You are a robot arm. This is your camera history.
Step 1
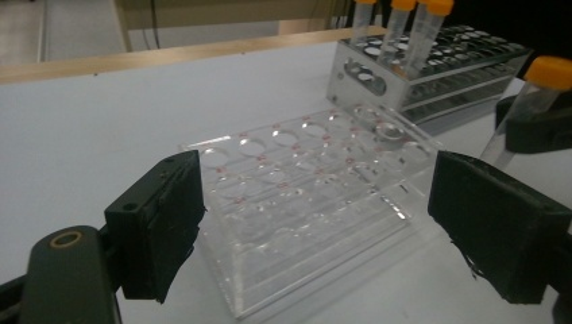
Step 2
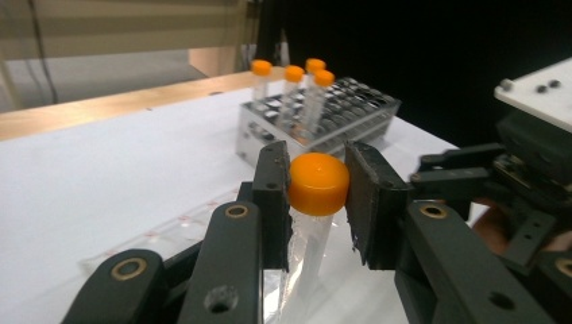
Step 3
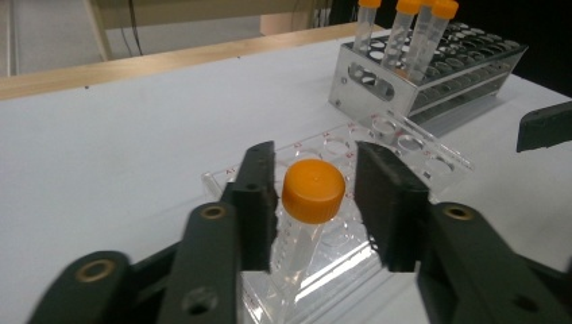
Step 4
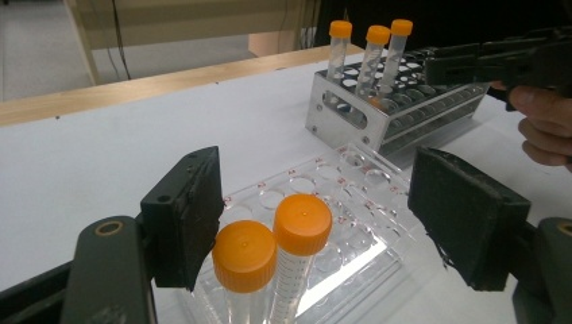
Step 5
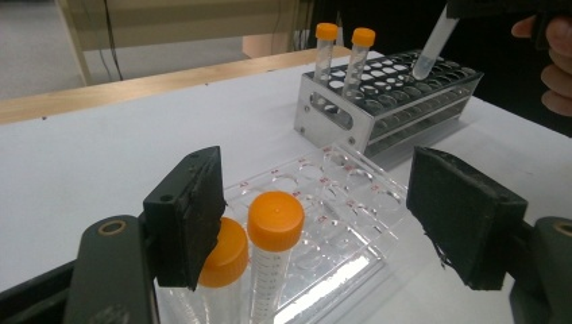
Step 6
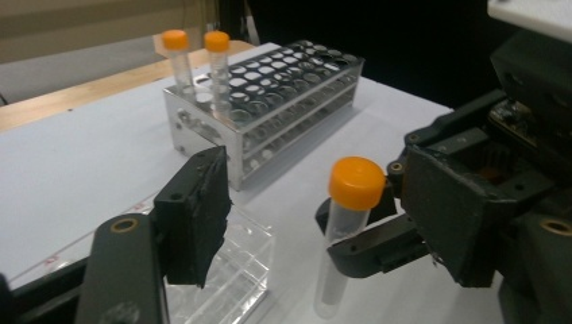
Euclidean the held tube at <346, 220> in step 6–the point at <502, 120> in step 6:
8 centimetres
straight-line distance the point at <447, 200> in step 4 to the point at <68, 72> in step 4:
230 centimetres
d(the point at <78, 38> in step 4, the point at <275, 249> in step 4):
160 centimetres
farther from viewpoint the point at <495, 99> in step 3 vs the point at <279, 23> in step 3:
the point at <279, 23> in step 3
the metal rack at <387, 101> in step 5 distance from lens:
30 centimetres
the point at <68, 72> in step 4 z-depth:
181 centimetres
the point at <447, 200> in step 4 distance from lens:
9 centimetres
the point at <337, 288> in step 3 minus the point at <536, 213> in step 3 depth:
-7 centimetres
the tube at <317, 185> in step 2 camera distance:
9 centimetres
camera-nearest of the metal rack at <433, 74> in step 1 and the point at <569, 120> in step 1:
the point at <569, 120> in step 1
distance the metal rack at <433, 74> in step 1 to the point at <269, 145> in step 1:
20 centimetres
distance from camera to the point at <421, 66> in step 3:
30 centimetres
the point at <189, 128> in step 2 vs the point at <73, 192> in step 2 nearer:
the point at <73, 192> in step 2
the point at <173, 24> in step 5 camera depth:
144 centimetres
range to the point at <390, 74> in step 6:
105 centimetres
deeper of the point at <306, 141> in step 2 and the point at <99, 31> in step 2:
the point at <99, 31> in step 2
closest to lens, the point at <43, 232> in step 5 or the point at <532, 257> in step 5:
the point at <532, 257> in step 5
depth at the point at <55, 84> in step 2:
176 centimetres
